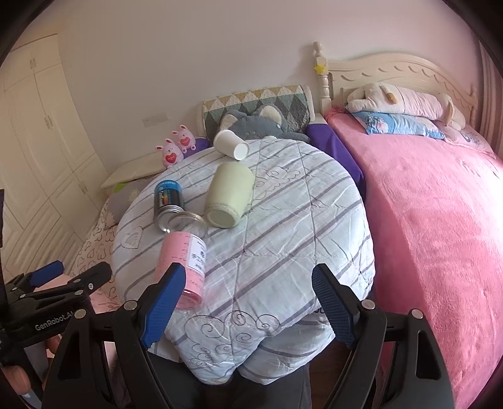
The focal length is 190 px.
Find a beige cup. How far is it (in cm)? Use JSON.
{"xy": [231, 188], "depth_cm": 31.6}
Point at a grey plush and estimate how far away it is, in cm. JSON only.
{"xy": [268, 121], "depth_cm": 97.3}
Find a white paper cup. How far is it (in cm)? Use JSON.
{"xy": [228, 142], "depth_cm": 49.2}
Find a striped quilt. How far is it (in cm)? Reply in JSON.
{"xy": [261, 322], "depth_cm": 21.1}
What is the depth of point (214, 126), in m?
1.13
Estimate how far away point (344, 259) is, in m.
0.24
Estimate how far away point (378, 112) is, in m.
0.81
